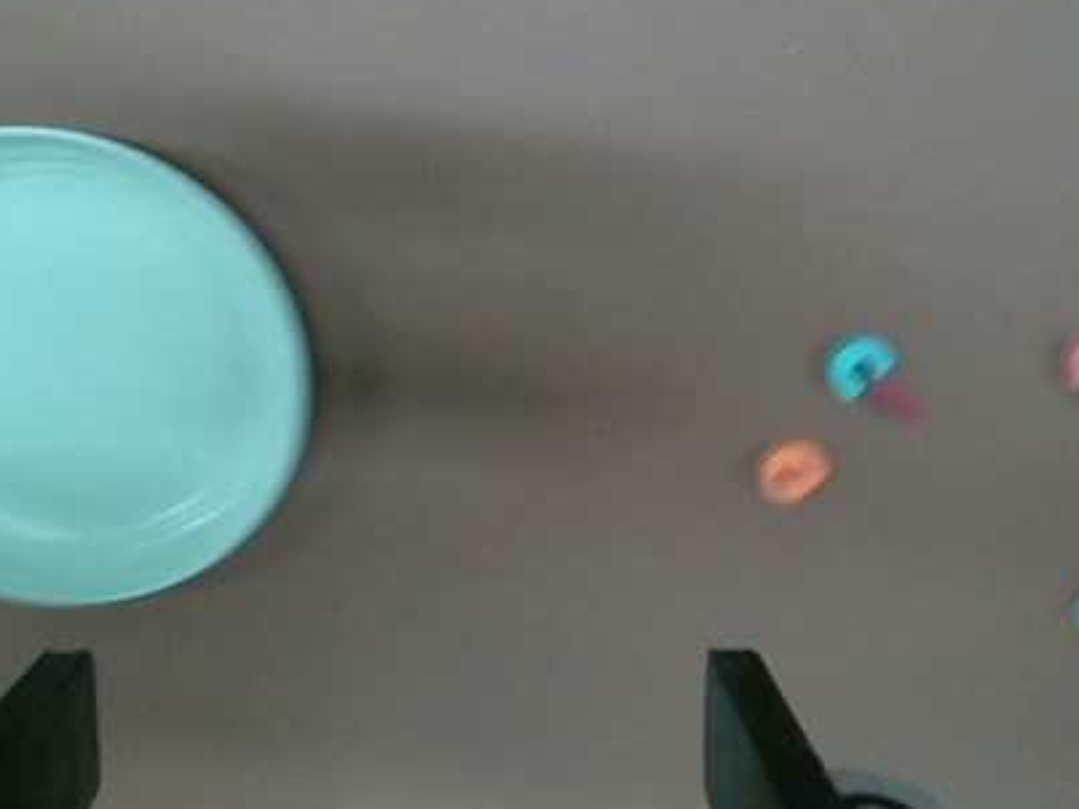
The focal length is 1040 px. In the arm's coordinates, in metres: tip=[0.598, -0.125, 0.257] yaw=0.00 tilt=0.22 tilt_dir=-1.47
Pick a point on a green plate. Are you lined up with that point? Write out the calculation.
Green plate: at (46, 362)
Spot straight below the gripper: (426, 235)
Error right in the picture ≈ -0.154 m
Error up in the picture ≈ -0.048 m
Picture right, in the arm's axes = (cos(yaw), sin(yaw)) = (cos(0.00), sin(0.00)) = (1.000, 0.000)
Picture up, in the arm's axes = (-sin(yaw), cos(yaw)) = (0.000, 1.000)
Move = error right * picture right + error up * picture up = -0.154 * (1.000, 0.000) + (-0.048) * (0.000, 1.000) = (-0.154, -0.048) m
New position = tip + move = (0.598, -0.125) + (-0.154, -0.048) = (0.444, -0.173) m
Distance to move = sqrt((-0.154)^2 + (-0.048)^2) = 0.161 m
Lined up (within 0.02 m)? 0.161 >= 0.02, so no
